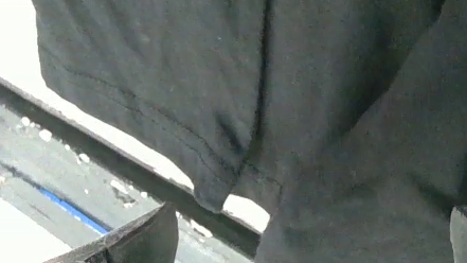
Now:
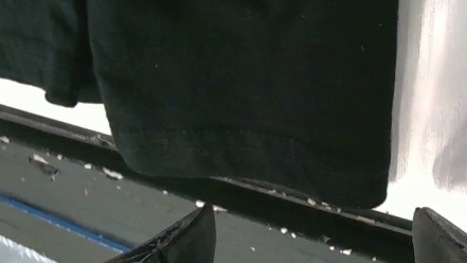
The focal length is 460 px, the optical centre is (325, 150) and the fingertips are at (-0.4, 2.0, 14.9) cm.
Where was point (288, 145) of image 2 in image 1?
out of view
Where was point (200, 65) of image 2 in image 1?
[368, 225]
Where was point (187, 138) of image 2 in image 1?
out of view
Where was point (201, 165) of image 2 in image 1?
out of view
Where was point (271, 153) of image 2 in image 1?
out of view
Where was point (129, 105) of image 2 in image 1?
[292, 250]
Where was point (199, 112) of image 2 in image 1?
[348, 260]
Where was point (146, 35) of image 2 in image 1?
[333, 202]
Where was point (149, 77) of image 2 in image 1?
[319, 232]
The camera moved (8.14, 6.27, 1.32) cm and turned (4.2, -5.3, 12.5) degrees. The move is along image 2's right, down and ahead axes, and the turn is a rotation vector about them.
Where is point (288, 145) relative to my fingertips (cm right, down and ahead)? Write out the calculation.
Same point in image 1: out of view, so can't triangulate
Depth by eye ≈ 15.9 cm
Right of the camera = (x - centre x) × depth / focal length = (288 - 325) × 15.9 / 460 = -1.3 cm
Down from the camera = (y - centre y) × depth / focal length = (145 - 150) × 15.9 / 460 = -0.2 cm
Offset = (right, down, depth) - fingertips = (-1.3, -0.2, 15.9) - (-0.4, 2.0, 14.9) = (-0.9, -2.2, 1.0) cm
If I closed now, would that point be between the fingertips? no
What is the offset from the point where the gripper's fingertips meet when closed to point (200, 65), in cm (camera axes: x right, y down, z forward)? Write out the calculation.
Same point in image 1: (368, 225)
Lens distortion: small
Without the rotation = (368, 225) rotated by (-4.2, 5.3, -12.5) degrees = (432, 245)
Parallax in x = 432 - 200 = 232 px
Pixels from centre = 432 - 325 = 107 px
Depth = (focal length × move right - pixels from centre × move ahead) / parallax = (460 × 8.14 - 107 × 1.32) / 232 = (3744.4 - 141.24) / 232 = 3603.16 / 232 = 15.5 cm
Right of the camera = (x - centre x) × depth / focal length = (200 - 325) × 15.5 / 460 = -4.2 cm
Down from the camera = (y - centre y) × depth / focal length = (65 - 150) × 15.5 / 460 = -2.9 cm
Offset = (right, down, depth) - fingertips = (-4.2, -2.9, 15.5) - (-0.4, 2.0, 14.9) = (-3.8, -4.9, 0.6) cm
If I closed now, would that point be between the fingertips? no
